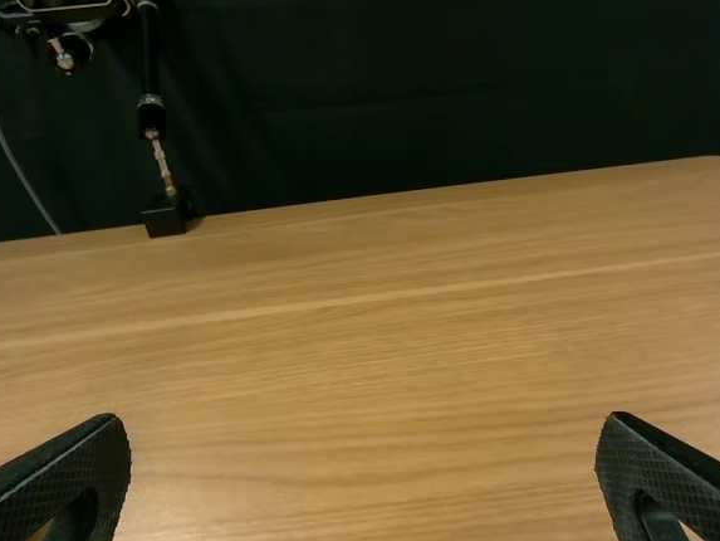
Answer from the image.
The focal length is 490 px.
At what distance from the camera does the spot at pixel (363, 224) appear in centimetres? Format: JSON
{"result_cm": 55.0}
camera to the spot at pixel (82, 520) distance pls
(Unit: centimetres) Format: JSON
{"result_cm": 8.3}
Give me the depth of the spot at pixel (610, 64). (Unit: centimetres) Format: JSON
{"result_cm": 64.4}
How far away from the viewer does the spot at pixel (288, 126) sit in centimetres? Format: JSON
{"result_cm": 68.0}
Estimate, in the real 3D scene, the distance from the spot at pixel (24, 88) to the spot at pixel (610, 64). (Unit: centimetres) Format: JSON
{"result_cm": 78.1}
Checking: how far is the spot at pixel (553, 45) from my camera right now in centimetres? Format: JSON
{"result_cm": 63.2}
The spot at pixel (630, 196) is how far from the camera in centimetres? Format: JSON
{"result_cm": 53.4}
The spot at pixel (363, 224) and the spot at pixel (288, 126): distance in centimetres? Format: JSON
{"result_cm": 22.4}
